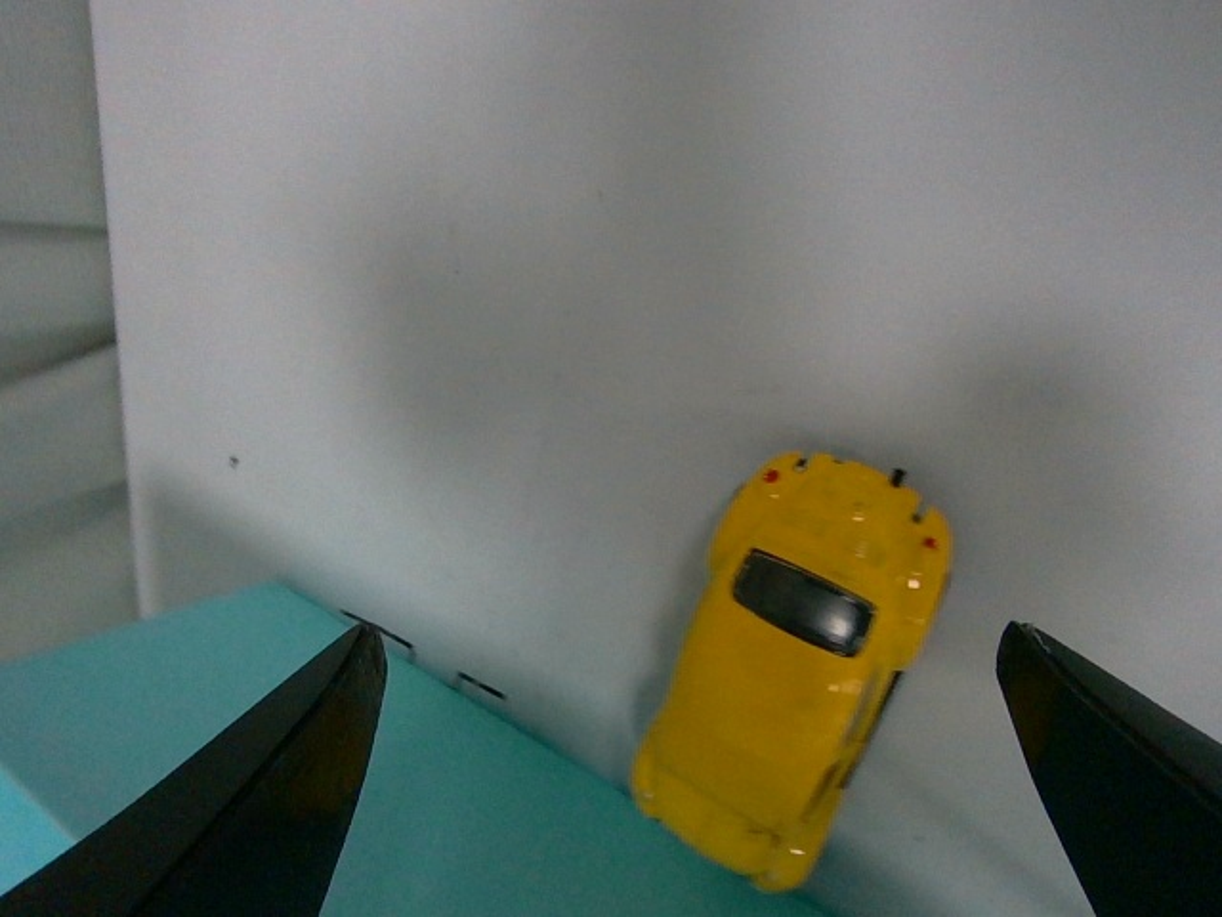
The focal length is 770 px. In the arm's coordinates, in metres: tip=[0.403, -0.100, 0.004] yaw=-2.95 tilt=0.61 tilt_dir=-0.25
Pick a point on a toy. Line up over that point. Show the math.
Toy: pixel (829, 554)
Where the gripper would land: (804, 520)
Gap right in the image ≈ 0.006 m
Gap up in the image ≈ -0.005 m
Image right, in the arm's axes = (cos(yaw), sin(yaw)) = (cos(-2.95), sin(-2.95)) = (-0.982, -0.190)
Image up, in the arm's axes = (-sin(yaw), cos(yaw)) = (0.190, -0.982)
Move = gap right * image right + gap up * image up = 0.006 * (-0.982, -0.190) + (-0.005) * (0.190, -0.982) = (-0.007, 0.004) m
Goal = tip + move = (0.403, -0.100) + (-0.007, 0.004) = (0.396, -0.096) m
Length of the move = sqrt((-0.007)^2 + 0.004^2) = 0.008 m
Lined up to begin with (within 0.02 m)? 0.008 < 0.02, so yes
